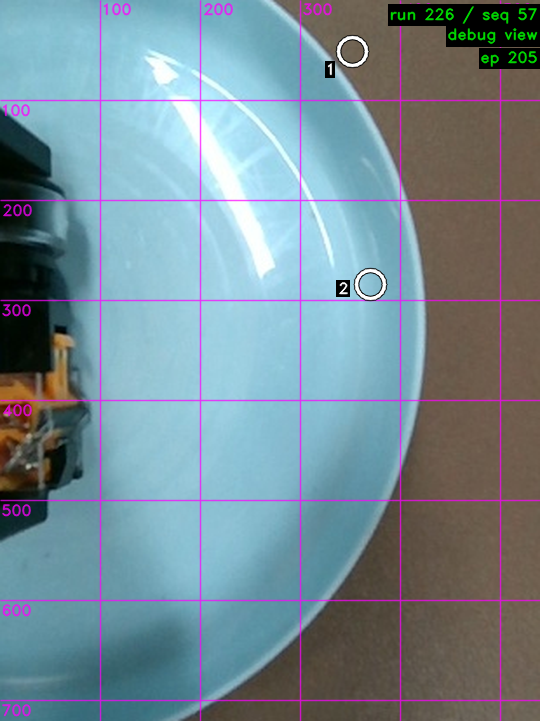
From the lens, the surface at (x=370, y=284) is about 150 mm away.
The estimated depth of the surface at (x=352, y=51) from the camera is 168 mm.
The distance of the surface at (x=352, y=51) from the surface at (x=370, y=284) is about 62 mm.
